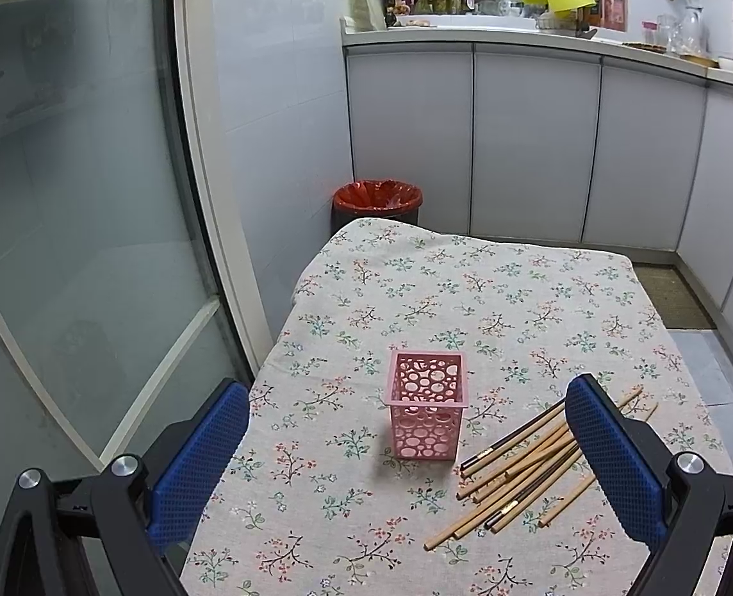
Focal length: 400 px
how far away is the floral tablecloth at (479, 297) from the point at (631, 291)
Give it in millimeters. Reply in plain English. Answer: About 284 millimeters.
how far away is the point at (240, 492) from the point at (436, 593)
Give it in millimeters. Reply in plain English. Answer: About 221 millimeters.
how far away is the point at (363, 442) from the point at (374, 161)
Give it in millimeters. Reply in plain English. Answer: About 1006 millimeters.
how far away is the point at (714, 150) from the point at (132, 243)
Give it in millimeters. Reply in plain English. Answer: About 1406 millimeters.
Tell me whether the floral tablecloth at (479, 297) is closer to the camera than the point at (436, 593). (Y/N) Answer: N
